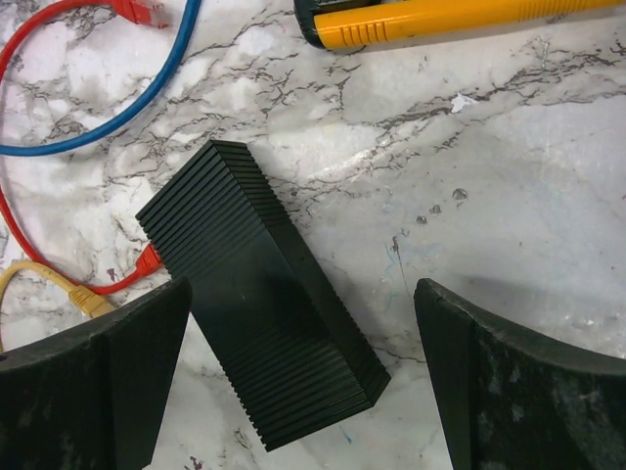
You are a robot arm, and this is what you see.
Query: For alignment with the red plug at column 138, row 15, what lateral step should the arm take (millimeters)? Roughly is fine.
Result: 92 left
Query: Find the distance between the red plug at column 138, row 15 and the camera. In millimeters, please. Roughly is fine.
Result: 210
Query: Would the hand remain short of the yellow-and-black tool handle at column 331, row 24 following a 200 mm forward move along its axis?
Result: no
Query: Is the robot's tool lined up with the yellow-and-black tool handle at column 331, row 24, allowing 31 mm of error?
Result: no
